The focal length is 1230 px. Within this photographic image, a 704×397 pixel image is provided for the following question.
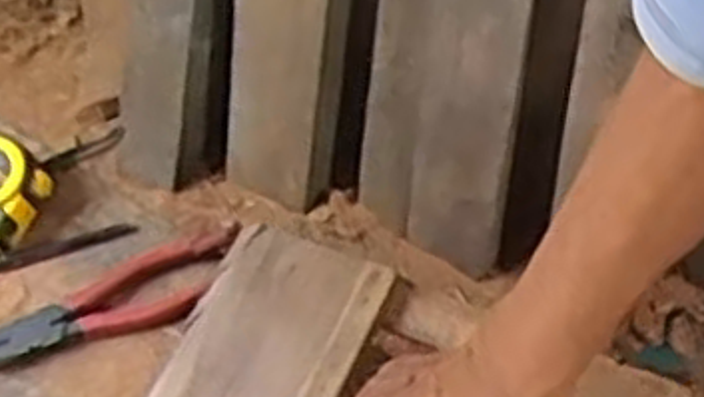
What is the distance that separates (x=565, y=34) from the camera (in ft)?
4.021

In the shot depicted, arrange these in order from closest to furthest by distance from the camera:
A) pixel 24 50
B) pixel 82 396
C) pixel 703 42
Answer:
pixel 703 42 → pixel 82 396 → pixel 24 50

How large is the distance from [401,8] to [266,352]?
613 millimetres

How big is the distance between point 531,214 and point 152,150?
0.438 metres

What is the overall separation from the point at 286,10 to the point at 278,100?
11.5 centimetres

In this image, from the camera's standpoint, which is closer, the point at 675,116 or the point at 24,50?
the point at 675,116

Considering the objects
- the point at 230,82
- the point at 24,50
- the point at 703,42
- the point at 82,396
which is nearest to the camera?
the point at 703,42

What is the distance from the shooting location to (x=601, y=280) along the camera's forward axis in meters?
0.494

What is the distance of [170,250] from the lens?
2.660 ft

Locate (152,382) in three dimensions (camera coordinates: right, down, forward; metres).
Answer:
(-0.123, 0.115, 0.779)

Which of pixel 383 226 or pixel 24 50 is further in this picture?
pixel 24 50

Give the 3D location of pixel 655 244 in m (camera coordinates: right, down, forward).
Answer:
(0.123, 0.018, 0.492)

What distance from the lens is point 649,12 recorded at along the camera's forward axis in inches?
18.35

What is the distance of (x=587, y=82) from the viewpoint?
116.7 centimetres

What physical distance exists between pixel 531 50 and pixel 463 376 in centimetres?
73.3

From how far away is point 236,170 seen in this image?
4.765 ft

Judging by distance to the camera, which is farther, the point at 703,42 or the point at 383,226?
the point at 383,226

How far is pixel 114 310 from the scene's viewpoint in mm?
798

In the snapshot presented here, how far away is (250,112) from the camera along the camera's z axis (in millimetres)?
1429

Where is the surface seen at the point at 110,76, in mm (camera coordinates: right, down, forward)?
(-304, -154, 1618)

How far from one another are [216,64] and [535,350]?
3.138ft

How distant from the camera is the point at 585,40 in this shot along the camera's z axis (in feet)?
3.719

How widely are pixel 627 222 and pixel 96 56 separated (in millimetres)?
1259
